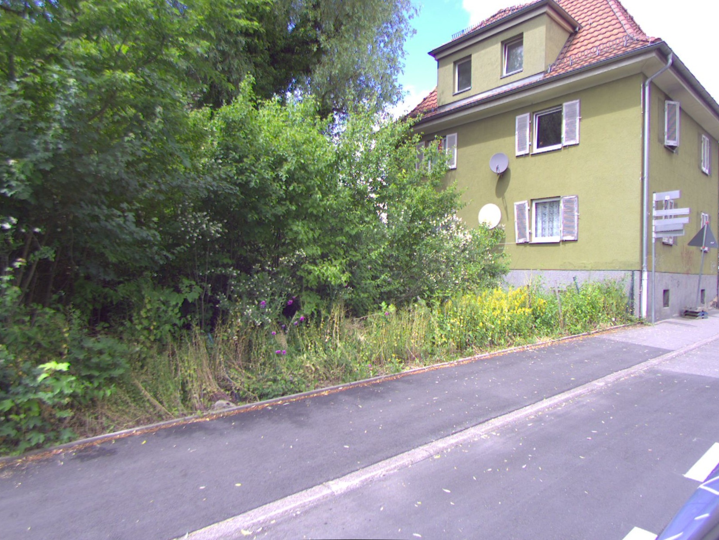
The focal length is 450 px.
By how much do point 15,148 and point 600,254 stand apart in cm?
1328

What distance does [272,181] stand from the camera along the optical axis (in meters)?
6.35

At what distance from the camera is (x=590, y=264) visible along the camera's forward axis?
12.9 m

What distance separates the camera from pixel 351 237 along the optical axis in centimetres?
730

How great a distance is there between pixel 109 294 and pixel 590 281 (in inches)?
486

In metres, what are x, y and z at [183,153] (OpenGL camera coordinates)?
(-2.45, 1.56, -6.15)

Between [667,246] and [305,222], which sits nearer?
[305,222]

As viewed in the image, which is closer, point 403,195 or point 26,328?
point 26,328

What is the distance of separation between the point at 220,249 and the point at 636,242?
10.8m

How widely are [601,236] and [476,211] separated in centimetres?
428

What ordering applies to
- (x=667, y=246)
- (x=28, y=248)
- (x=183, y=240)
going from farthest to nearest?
1. (x=667, y=246)
2. (x=183, y=240)
3. (x=28, y=248)

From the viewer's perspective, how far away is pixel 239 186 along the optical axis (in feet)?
19.3

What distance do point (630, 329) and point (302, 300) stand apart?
8.14m

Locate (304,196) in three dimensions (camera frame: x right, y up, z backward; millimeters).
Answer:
(-793, 1018, -6429)

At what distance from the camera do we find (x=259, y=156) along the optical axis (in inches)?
234

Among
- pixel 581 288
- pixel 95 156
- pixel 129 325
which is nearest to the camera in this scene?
pixel 95 156

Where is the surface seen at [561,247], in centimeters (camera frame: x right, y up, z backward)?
(609, 65, -1355)

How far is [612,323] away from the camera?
10.6 m

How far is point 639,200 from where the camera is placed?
1196cm

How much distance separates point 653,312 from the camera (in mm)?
12445

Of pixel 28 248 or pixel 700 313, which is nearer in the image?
pixel 28 248

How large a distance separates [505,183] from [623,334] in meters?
6.61

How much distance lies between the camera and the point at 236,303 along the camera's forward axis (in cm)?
607
